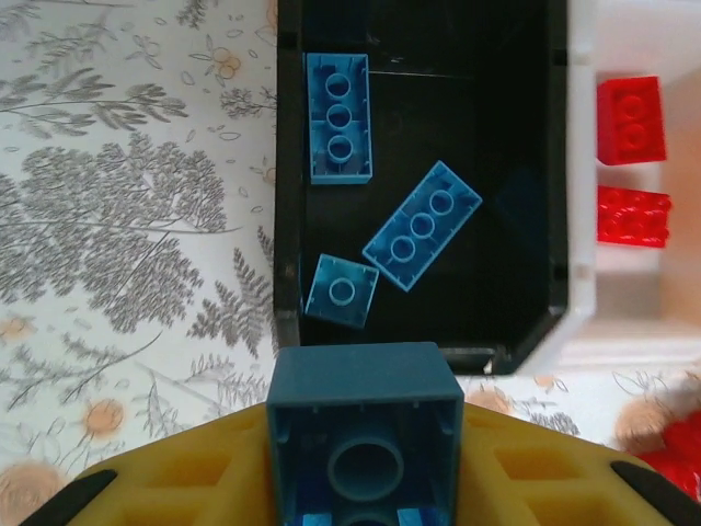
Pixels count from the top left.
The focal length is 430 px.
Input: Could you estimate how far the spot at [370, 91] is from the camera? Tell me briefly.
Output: The spot at [370, 91] is at a depth of 243 mm.
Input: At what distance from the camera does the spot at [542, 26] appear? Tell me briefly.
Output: Along the camera's viewing axis, the spot at [542, 26] is 177 mm out.
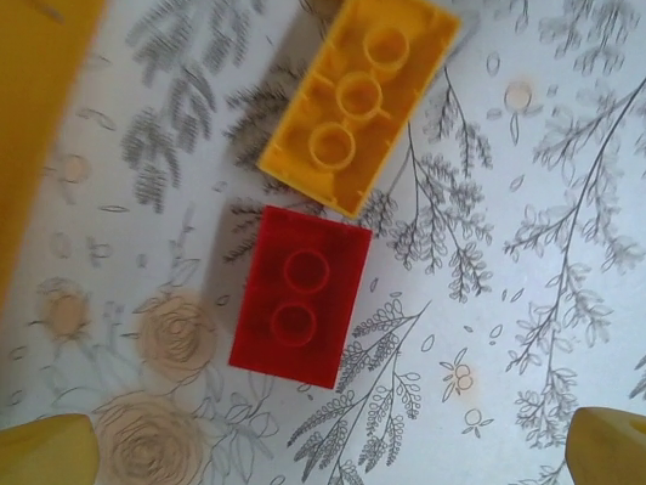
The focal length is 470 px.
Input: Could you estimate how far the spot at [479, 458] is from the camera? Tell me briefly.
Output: The spot at [479, 458] is at a depth of 161 mm.
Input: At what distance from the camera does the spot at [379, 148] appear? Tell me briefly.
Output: Along the camera's viewing axis, the spot at [379, 148] is 138 mm out.
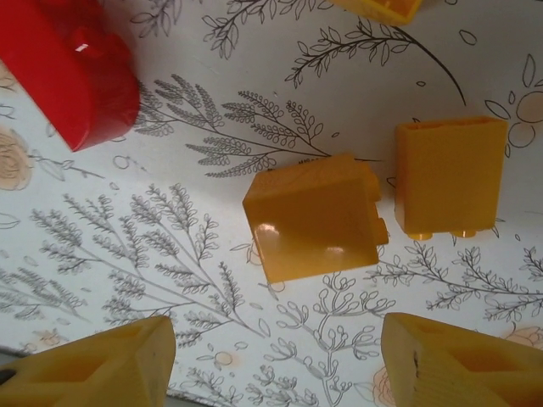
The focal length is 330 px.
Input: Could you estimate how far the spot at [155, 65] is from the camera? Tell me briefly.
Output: The spot at [155, 65] is at a depth of 122 mm.
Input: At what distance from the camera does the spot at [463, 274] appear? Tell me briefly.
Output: Along the camera's viewing axis, the spot at [463, 274] is 142 mm out.
